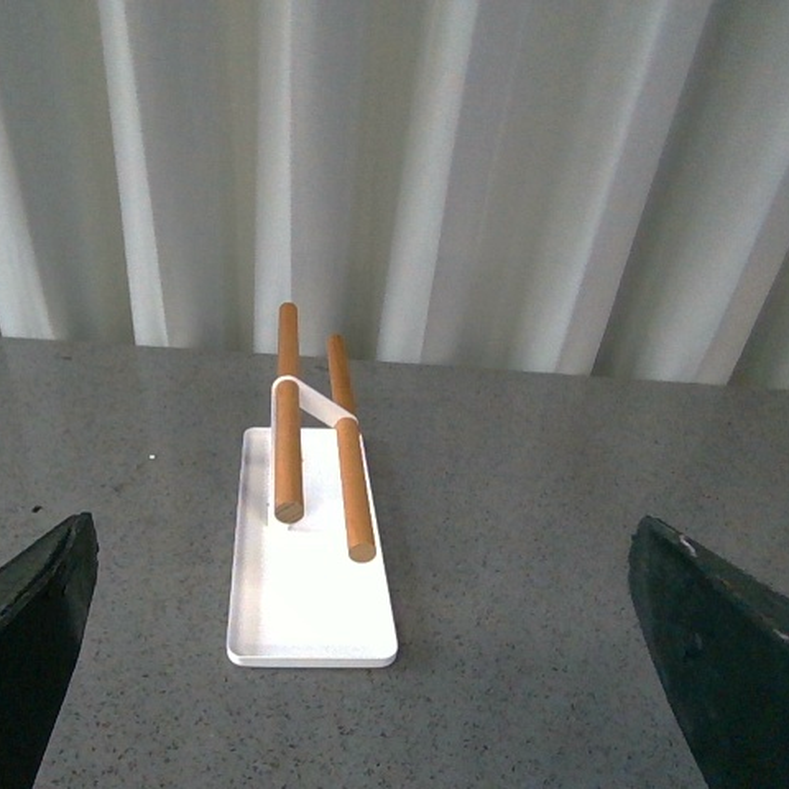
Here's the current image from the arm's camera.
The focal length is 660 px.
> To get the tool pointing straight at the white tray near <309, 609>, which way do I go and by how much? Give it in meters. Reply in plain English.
The alignment correction needed for the white tray near <309, 609> in the tool frame is 0.000 meters to the left and 0.268 meters down.
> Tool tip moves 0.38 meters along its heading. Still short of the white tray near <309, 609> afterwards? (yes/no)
No.
